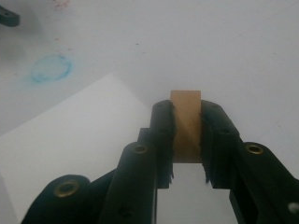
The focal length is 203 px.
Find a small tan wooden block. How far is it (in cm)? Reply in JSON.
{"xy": [185, 123], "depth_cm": 10.2}
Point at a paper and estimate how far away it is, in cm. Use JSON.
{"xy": [64, 140], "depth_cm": 20.5}
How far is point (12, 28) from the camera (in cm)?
28.6
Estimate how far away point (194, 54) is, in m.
0.264
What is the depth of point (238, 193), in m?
0.071
